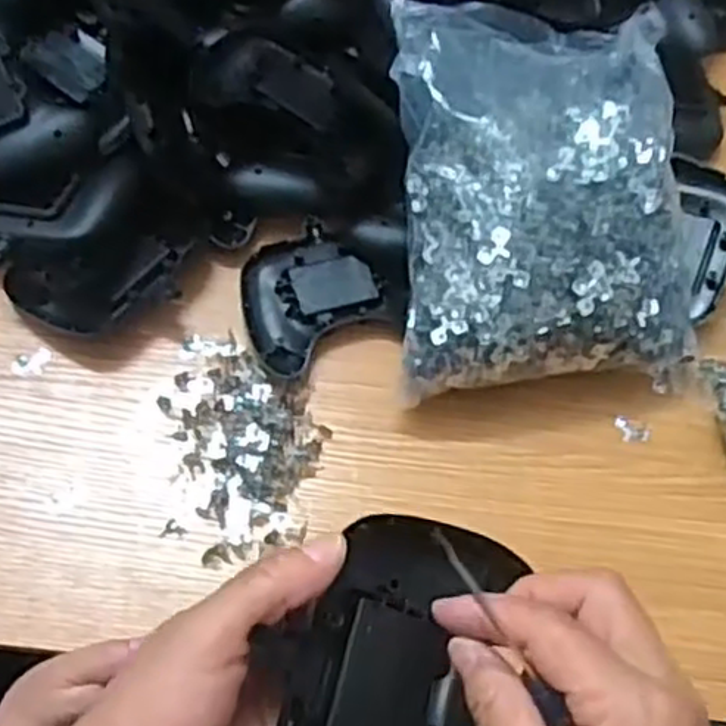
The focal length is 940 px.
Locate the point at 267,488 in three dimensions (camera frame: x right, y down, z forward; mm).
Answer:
(-57, 75, 556)

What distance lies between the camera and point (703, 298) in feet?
2.000

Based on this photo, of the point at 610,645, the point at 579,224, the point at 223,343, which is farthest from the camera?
the point at 223,343

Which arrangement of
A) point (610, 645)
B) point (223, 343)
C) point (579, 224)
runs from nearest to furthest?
point (610, 645) < point (579, 224) < point (223, 343)

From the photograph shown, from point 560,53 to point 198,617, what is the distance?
421 millimetres

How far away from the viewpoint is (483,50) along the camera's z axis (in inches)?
21.90

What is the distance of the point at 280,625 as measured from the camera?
31.5 centimetres

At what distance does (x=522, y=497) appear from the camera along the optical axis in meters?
0.570

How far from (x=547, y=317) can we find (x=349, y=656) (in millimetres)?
270

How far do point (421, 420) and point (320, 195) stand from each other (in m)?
0.167

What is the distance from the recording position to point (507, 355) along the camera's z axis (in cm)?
54.8

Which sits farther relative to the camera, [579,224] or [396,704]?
[579,224]

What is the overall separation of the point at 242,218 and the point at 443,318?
6.73 inches

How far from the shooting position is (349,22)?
0.626 m

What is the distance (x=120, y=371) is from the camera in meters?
0.600

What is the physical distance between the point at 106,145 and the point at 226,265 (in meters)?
0.111

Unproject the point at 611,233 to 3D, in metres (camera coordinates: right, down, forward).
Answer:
(0.140, -0.072, 0.536)

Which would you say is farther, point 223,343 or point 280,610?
point 223,343

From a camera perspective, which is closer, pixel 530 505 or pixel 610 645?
pixel 610 645

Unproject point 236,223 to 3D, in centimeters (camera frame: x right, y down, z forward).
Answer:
(-8.5, -9.3, 63.5)

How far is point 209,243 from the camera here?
25.10 inches

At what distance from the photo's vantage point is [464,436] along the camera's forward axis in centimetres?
58.6

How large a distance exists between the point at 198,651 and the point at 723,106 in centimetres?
60.5
